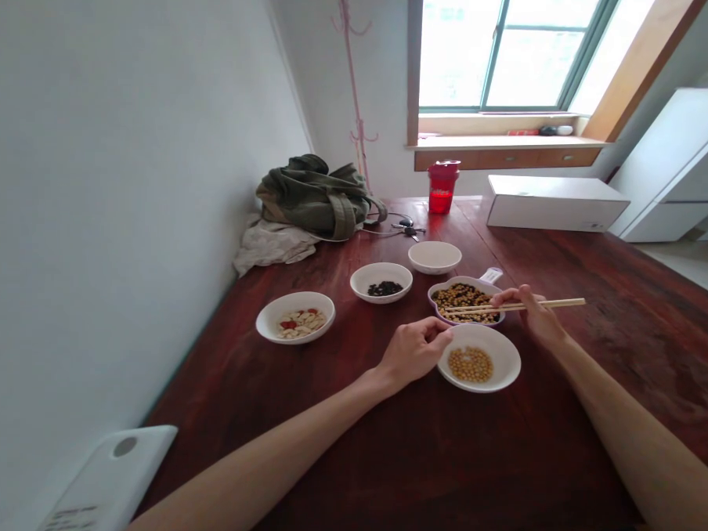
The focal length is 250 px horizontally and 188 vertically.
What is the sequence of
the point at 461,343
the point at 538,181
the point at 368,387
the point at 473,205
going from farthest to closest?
the point at 473,205, the point at 538,181, the point at 461,343, the point at 368,387

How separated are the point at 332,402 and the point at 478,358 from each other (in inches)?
8.73

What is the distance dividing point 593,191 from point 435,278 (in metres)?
0.59

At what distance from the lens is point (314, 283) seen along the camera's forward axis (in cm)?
57.3

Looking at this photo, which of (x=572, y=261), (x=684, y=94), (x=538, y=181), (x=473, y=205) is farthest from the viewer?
(x=684, y=94)

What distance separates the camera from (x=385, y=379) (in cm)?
31.6

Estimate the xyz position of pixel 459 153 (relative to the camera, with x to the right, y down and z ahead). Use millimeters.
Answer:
(789, -1117, 1723)

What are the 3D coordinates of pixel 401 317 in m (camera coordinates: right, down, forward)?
(0.093, 0.133, 0.468)

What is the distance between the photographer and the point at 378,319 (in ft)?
1.54

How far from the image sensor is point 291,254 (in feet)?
2.12

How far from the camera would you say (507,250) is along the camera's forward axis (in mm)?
578

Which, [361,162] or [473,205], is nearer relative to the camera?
[473,205]

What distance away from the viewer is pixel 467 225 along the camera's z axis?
0.71 meters

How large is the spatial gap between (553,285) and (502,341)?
10.20 inches

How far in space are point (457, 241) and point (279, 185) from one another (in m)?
0.50

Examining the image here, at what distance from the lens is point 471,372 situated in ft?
1.11

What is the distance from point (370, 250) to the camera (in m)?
0.66

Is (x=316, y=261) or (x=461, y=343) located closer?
(x=461, y=343)

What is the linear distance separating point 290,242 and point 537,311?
54.4 cm

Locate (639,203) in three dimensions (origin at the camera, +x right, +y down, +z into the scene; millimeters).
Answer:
(2153, -626, 1458)

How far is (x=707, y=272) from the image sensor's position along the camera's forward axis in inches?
53.31

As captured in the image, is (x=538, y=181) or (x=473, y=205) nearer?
(x=538, y=181)

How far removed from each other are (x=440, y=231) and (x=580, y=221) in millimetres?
402
